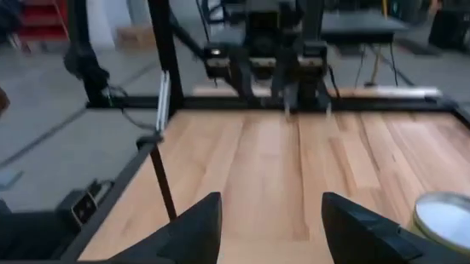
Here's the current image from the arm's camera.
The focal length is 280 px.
**Question:** Align with the can at column 455, row 220: left or right?
**Answer:** Right.

**Question:** how far do the fingers have to go forward to get to the can at column 455, row 220
**Answer:** 10 cm.

**Question:** To aim the TCP right at the can at column 455, row 220, is that up or down in the image?
**Answer:** Down.

